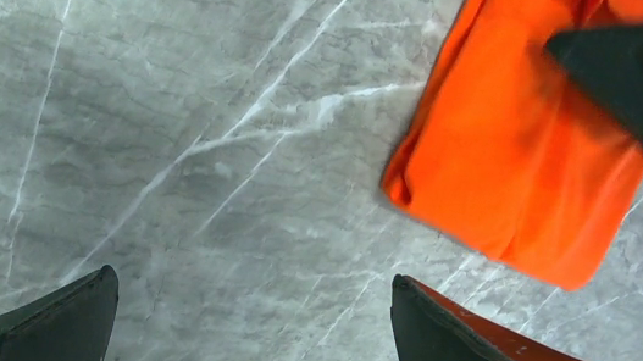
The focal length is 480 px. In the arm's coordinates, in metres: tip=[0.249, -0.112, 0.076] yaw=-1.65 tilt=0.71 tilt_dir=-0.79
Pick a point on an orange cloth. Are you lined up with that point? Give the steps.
Orange cloth: pixel (510, 162)
Going straight down, the gripper lands at: (182, 217)
Offset right in the picture: about 0.174 m
Offset up in the picture: about 0.012 m
Picture right, in the arm's axes = (cos(yaw), sin(yaw)) = (cos(-1.65), sin(-1.65)) = (-0.079, -0.997)
Picture up, in the arm's axes = (-sin(yaw), cos(yaw)) = (0.997, -0.079)
Move = offset right * picture right + offset up * picture up = 0.174 * (-0.079, -0.997) + 0.012 * (0.997, -0.079) = (-0.002, -0.174) m
New position = tip + move = (0.249, -0.112) + (-0.002, -0.174) = (0.247, -0.286) m
Length of the move = sqrt((-0.002)^2 + (-0.174)^2) = 0.174 m
Lined up (within 0.02 m)? 0.174 >= 0.02, so no
